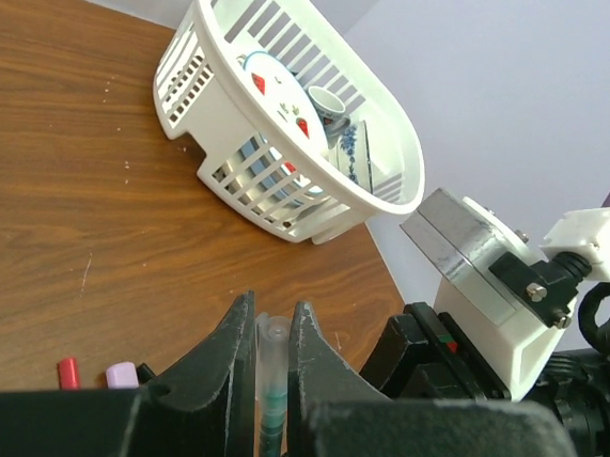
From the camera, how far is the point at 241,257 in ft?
1.697

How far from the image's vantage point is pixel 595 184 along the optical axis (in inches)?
24.58

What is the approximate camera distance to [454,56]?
0.731 metres

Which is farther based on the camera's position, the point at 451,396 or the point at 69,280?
the point at 69,280

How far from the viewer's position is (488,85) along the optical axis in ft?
2.305

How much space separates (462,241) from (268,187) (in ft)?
1.233

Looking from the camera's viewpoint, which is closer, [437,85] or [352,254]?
[352,254]

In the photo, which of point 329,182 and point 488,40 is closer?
point 329,182

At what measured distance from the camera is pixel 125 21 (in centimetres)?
56.9

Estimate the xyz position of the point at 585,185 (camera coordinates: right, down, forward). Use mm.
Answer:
(425, -65, 631)

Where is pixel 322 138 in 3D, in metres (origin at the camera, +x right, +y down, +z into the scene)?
(0.026, -0.139, 0.647)

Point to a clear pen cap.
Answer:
(272, 351)

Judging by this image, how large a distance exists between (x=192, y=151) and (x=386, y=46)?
0.469 meters

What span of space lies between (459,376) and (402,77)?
28.82 inches

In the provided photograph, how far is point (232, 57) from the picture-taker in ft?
1.338

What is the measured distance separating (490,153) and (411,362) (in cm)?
62.9

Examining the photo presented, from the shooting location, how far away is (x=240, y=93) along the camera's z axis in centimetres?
41.6

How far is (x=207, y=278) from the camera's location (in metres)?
0.465
